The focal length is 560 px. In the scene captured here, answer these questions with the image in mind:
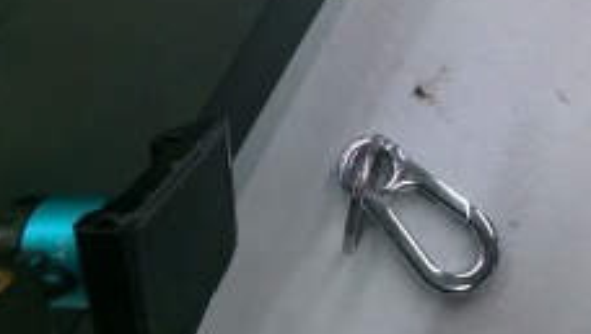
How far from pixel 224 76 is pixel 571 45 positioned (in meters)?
0.098

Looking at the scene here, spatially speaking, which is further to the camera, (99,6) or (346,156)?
(99,6)

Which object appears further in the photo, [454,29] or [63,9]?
[63,9]

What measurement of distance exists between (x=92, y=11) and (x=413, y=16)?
101 millimetres

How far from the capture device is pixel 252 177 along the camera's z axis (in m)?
0.160

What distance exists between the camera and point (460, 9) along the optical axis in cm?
16.1

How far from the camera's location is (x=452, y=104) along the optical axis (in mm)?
154

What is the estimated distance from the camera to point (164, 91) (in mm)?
171

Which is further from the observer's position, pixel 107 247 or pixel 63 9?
pixel 63 9

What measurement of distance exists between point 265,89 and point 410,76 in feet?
0.136

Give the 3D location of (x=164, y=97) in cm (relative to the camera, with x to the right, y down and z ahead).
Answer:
(-3.8, -2.1, 17.1)

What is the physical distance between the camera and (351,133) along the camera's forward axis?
0.517 feet

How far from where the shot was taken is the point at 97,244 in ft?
0.232

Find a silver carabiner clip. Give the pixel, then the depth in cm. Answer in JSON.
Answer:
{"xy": [421, 221], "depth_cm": 14.7}

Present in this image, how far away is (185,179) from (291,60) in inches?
3.52

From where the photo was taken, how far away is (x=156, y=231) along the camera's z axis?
7.6 centimetres

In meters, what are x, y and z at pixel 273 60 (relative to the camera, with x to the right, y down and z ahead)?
(-0.006, -0.029, 0.156)

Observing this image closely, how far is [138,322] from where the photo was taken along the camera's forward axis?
0.073 meters
